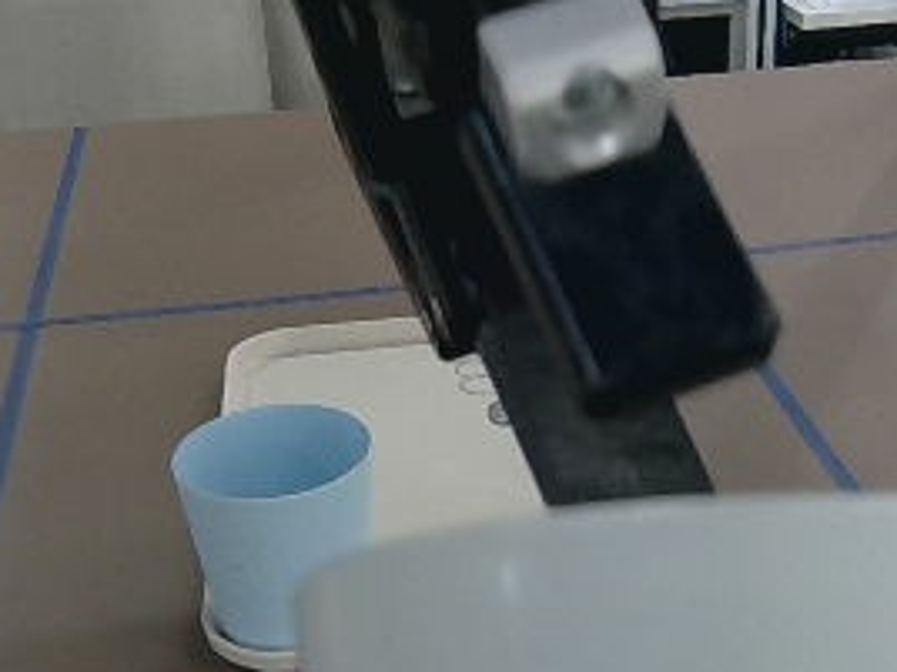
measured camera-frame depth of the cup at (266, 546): 58.1 cm
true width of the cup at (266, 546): 6.7 cm
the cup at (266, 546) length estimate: 9.8 cm
